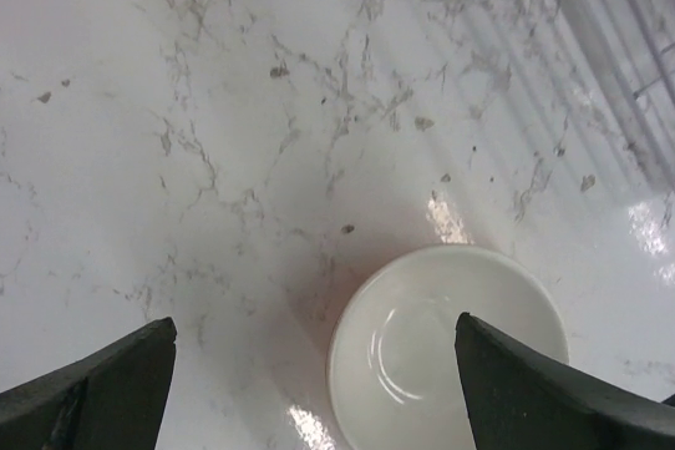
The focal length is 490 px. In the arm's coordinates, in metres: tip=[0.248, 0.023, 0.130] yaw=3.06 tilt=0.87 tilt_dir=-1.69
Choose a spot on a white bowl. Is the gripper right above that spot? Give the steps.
White bowl: at (394, 377)
Going straight down, the gripper lands at: (307, 299)
Gap right in the picture: about 0.049 m
Gap up in the picture: about -0.044 m
Picture right, in the arm's axes = (cos(yaw), sin(yaw)) = (cos(3.06), sin(3.06)) = (-0.997, 0.082)
Picture up, in the arm's axes = (-sin(yaw), cos(yaw)) = (-0.082, -0.997)
Move = gap right * picture right + gap up * picture up = 0.049 * (-0.997, 0.082) + (-0.044) * (-0.082, -0.997) = (-0.045, 0.048) m
New position = tip + move = (0.248, 0.023) + (-0.045, 0.048) = (0.203, 0.071) m
Length of the move = sqrt((-0.045)^2 + 0.048^2) = 0.066 m
Lined up (within 0.02 m)? 0.066 >= 0.02, so no
